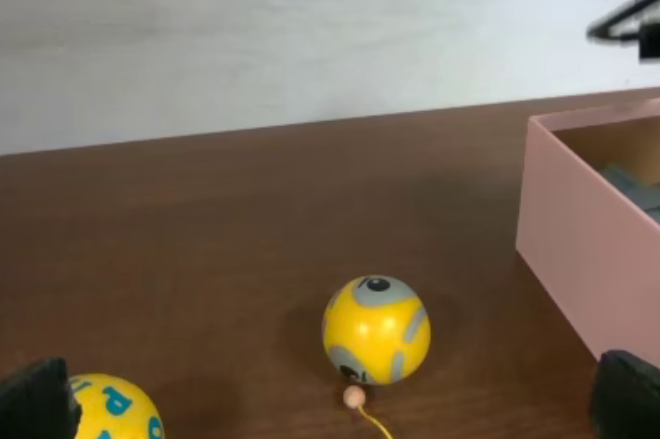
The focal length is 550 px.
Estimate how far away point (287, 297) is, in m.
0.370
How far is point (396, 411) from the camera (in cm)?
28.5
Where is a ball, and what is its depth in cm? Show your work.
Location: (376, 322)
Edge pixels: (376, 275), (376, 384)
Span in the image = 384 - 275 = 109 px
Real span ≈ 5.5 cm
Distance from the camera = focal length · real span / span in the image = 550 · 5.5 / 109 = 27.8 cm
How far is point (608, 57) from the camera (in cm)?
60.8
